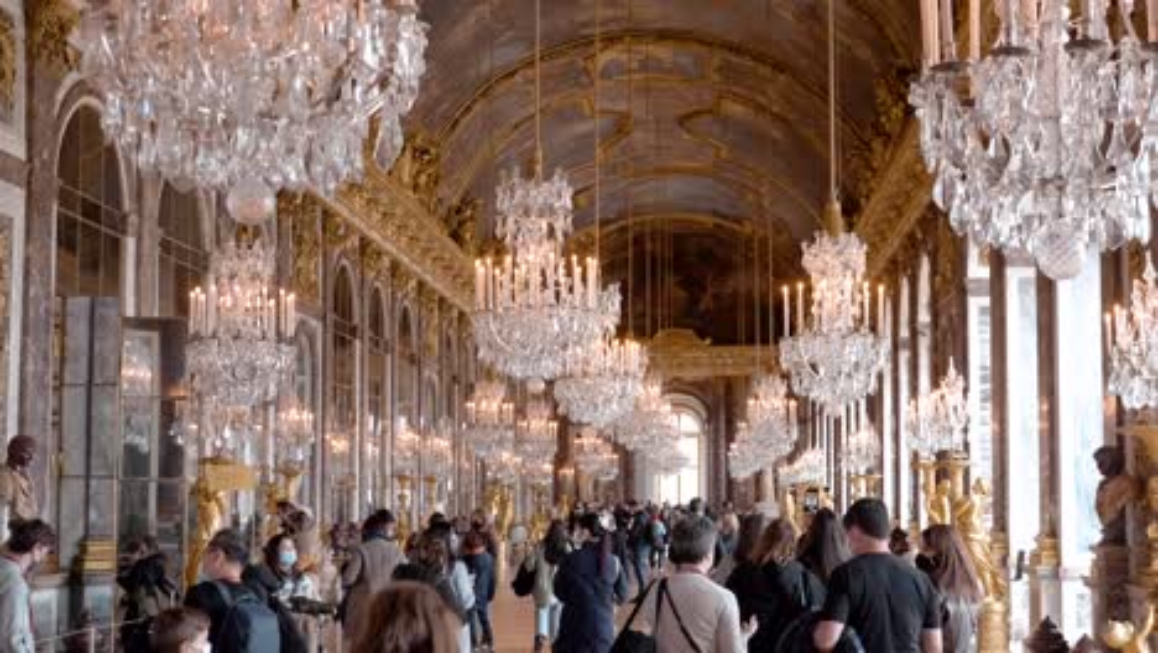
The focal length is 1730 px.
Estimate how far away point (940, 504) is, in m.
13.242
